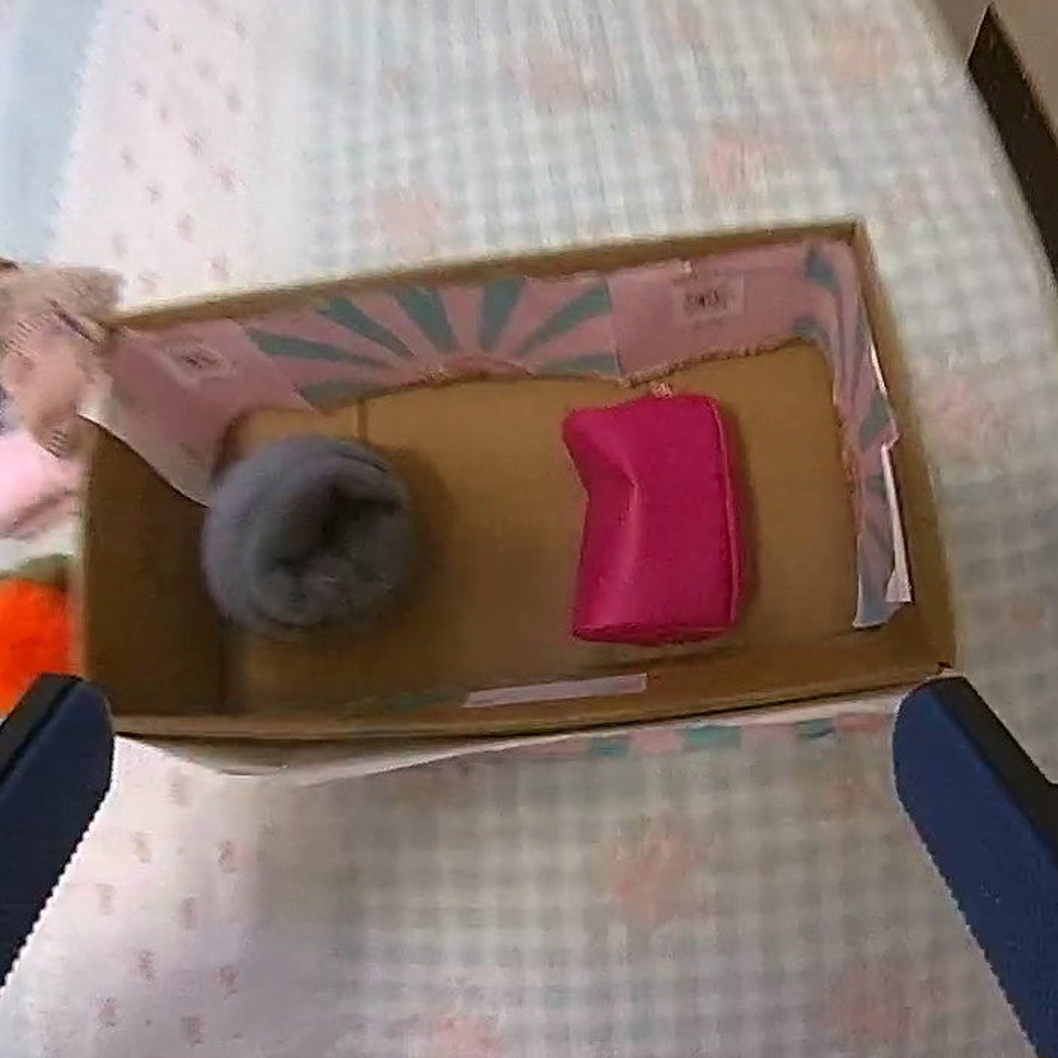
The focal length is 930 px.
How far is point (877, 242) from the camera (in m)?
0.426
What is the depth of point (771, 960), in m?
0.324
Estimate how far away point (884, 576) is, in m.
0.320
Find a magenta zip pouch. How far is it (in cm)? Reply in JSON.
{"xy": [655, 525], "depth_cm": 35.6}
